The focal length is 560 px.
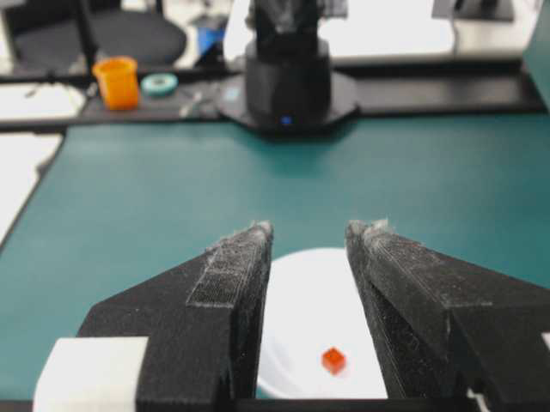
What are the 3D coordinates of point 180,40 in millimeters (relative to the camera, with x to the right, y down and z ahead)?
(-281, -537, 1729)

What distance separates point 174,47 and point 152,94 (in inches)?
35.42

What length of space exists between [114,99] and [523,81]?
0.62 meters

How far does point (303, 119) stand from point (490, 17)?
0.55 m

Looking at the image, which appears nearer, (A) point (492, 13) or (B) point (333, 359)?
(B) point (333, 359)

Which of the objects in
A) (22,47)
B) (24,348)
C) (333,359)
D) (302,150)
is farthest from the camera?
(22,47)

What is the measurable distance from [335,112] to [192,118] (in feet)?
0.66

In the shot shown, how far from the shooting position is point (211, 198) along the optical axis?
64.9 centimetres

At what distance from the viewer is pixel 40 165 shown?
72.1 cm

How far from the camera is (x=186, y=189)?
66.6cm

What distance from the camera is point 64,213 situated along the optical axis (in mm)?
635

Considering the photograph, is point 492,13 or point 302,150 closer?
point 302,150

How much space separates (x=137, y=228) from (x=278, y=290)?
21.6 cm

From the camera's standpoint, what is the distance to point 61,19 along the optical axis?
1840 mm

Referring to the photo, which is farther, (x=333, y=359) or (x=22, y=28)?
(x=22, y=28)

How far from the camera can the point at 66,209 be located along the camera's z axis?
2.109 ft

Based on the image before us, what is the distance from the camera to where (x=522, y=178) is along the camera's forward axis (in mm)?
659

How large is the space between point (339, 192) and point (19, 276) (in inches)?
13.93

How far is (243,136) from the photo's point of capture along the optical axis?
761 mm

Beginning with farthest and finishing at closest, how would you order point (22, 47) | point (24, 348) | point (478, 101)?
point (22, 47) > point (478, 101) > point (24, 348)

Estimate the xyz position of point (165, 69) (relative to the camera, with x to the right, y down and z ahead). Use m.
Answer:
(-0.174, -0.236, 0.913)

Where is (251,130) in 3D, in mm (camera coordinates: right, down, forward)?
(-28, -117, 775)

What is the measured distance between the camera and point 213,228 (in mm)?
604
